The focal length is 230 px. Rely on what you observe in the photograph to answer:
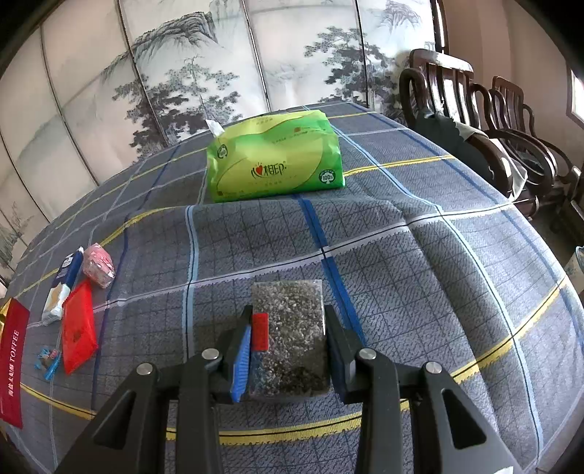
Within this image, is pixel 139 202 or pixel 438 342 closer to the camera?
pixel 438 342

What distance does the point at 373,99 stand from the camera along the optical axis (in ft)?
2.942

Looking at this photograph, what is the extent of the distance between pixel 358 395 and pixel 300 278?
0.302 feet

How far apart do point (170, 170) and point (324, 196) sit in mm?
297

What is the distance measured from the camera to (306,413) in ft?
0.308

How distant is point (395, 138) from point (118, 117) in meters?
1.083

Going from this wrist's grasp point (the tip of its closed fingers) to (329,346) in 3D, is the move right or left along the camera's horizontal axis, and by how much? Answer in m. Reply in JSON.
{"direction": "right", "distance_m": 0.018}

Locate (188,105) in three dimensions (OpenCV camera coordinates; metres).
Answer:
(-0.429, -0.635, 0.744)

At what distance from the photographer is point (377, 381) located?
0.207 feet

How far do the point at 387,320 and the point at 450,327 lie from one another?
43 millimetres

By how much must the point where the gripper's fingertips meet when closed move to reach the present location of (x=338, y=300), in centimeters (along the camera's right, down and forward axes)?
(3.1, -0.7, 0.6)

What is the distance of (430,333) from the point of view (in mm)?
107

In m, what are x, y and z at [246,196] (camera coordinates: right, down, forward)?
(-0.039, -0.054, 0.208)

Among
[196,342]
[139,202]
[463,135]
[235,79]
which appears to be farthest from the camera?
[235,79]

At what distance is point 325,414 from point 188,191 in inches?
11.04

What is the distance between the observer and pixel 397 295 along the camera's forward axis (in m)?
0.128

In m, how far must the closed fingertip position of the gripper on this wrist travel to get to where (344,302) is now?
0.034

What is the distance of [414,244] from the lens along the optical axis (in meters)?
0.146

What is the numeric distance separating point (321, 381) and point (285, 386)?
1.6 centimetres

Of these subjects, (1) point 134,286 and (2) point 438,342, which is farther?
(1) point 134,286

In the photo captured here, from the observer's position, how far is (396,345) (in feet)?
0.356

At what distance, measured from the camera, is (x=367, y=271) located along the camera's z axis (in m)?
0.142

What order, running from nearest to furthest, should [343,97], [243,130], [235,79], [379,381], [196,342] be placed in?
[379,381], [196,342], [243,130], [235,79], [343,97]

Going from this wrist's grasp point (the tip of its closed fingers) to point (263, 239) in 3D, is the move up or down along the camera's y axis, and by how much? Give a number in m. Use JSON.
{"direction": "up", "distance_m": 0.046}

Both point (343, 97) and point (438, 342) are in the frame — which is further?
point (343, 97)

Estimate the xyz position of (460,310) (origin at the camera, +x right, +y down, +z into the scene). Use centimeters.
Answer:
(11.1, 3.7, 10.9)

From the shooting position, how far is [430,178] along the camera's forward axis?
0.662 ft
